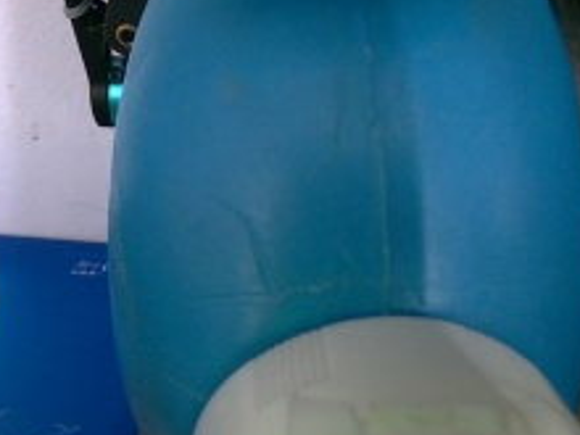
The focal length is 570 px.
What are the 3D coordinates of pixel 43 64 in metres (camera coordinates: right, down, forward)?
(-0.130, -0.081, 0.283)

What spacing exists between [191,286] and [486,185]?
3.2 centimetres

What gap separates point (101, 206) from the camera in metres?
0.321

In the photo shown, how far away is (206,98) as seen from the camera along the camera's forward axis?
6.3 cm

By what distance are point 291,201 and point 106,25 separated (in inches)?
3.12

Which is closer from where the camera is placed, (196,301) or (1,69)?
(196,301)

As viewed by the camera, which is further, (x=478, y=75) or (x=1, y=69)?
(x=1, y=69)

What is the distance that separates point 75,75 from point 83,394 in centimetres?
16.4

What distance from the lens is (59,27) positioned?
0.277m

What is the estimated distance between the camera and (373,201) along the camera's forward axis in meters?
0.050

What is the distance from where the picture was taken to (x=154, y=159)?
0.064 metres

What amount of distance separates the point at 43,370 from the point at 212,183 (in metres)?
0.203

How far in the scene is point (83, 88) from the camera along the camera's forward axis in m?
0.291

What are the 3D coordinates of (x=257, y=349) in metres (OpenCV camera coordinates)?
(-0.004, 0.014, 0.063)

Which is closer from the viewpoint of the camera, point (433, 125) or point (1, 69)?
point (433, 125)

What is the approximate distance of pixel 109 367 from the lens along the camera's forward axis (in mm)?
237

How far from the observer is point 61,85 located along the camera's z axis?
28.9 centimetres

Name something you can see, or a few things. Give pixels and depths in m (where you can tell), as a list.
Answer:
- white cap (380, 428)
- bottle (354, 138): 0.050 m
